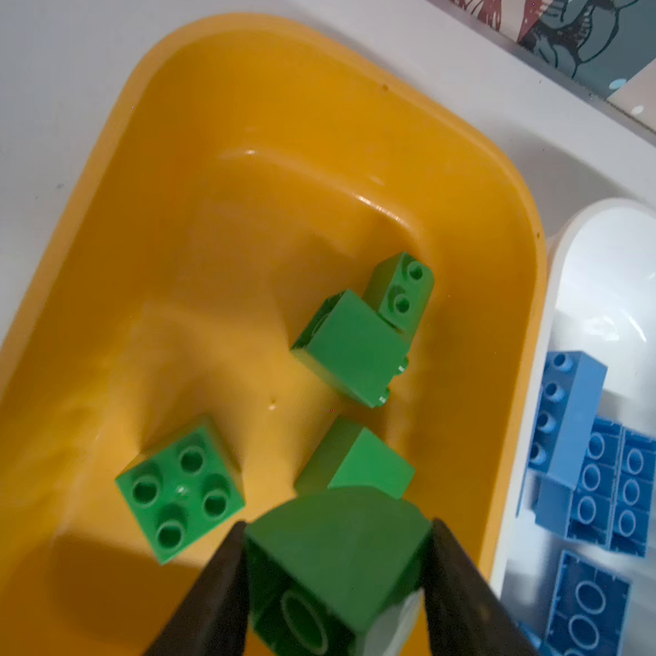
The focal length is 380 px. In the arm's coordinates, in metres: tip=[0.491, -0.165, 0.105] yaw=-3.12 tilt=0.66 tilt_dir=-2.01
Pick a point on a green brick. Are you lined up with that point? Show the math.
Green brick: pixel (179, 484)
Going straight down, the gripper lands at: (332, 539)
Offset right in the picture ≈ -0.039 m
Offset up in the picture ≈ 0.003 m
Picture right, in the arm's axes = (cos(yaw), sin(yaw)) = (cos(-3.12), sin(-3.12)) = (-1.000, -0.022)
Picture up, in the arm's axes = (-sin(yaw), cos(yaw)) = (0.022, -1.000)
Move = offset right × picture right + offset up × picture up = -0.039 × (-1.000, -0.022) + 0.003 × (0.022, -1.000) = (0.039, -0.002) m
Goal = tip + move = (0.491, -0.165) + (0.039, -0.002) = (0.530, -0.167) m
Length of the move = √(0.039² + (-0.002)²) = 0.039 m
Lined up (within 0.02 m)? 0.039 ≥ 0.02, so no
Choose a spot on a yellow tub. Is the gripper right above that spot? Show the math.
Yellow tub: pixel (272, 166)
Going straight down, the gripper lands at: (332, 539)
Offset right in the picture ≈ -0.003 m
Offset up in the picture ≈ 0.131 m
Picture right, in the arm's axes = (cos(yaw), sin(yaw)) = (cos(-3.12), sin(-3.12)) = (-1.000, -0.022)
Picture up, in the arm's axes = (-sin(yaw), cos(yaw)) = (0.022, -1.000)
Move = offset right × picture right + offset up × picture up = -0.003 × (-1.000, -0.022) + 0.131 × (0.022, -1.000) = (0.006, -0.131) m
Goal = tip + move = (0.491, -0.165) + (0.006, -0.131) = (0.497, -0.296) m
Length of the move = √(0.006² + (-0.131)²) = 0.131 m
Lined up (within 0.02 m)? 0.131 ≥ 0.02, so no
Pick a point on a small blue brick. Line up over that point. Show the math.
Small blue brick: pixel (589, 610)
Going straight down, the gripper lands at: (332, 539)
Offset right in the picture ≈ 0.162 m
Offset up in the picture ≈ -0.080 m
Picture right, in the arm's axes = (cos(yaw), sin(yaw)) = (cos(-3.12), sin(-3.12)) = (-1.000, -0.022)
Picture up, in the arm's axes = (-sin(yaw), cos(yaw)) = (0.022, -1.000)
Move = offset right × picture right + offset up × picture up = 0.162 × (-1.000, -0.022) + (-0.080) × (0.022, -1.000) = (-0.164, 0.076) m
Goal = tip + move = (0.491, -0.165) + (-0.164, 0.076) = (0.327, -0.089) m
Length of the move = √((-0.164)² + 0.076²) = 0.181 m
Already lined up (within 0.02 m)? 0.181 ≥ 0.02, so no
